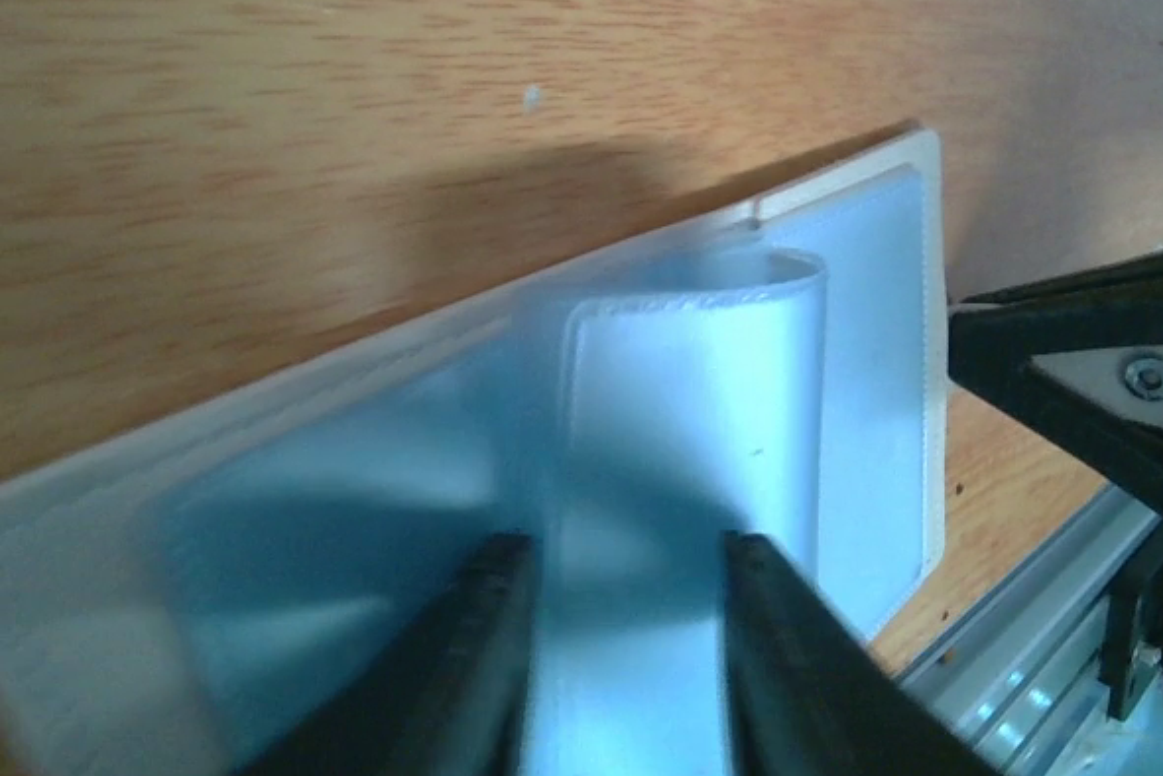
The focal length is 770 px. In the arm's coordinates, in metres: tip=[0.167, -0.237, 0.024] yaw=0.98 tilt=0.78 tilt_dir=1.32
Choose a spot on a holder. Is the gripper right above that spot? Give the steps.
Holder: at (689, 408)
Spot straight below the gripper: (598, 558)
Offset right in the image ~ 0.014 m
Offset up in the image ~ 0.019 m
Image right, in the arm's axes = (cos(yaw), sin(yaw)) = (cos(0.98), sin(0.98)) = (0.557, 0.830)
Image up, in the arm's axes = (-sin(yaw), cos(yaw)) = (-0.830, 0.557)
Move = offset right * image right + offset up * image up = 0.014 * (0.557, 0.830) + 0.019 * (-0.830, 0.557) = (-0.008, 0.022) m
Target = tip + move = (0.167, -0.237) + (-0.008, 0.022) = (0.159, -0.215) m
Length of the move = sqrt((-0.008)**2 + 0.022**2) = 0.023 m
Lined up (within 0.02 m)? 0.023 >= 0.02, so no
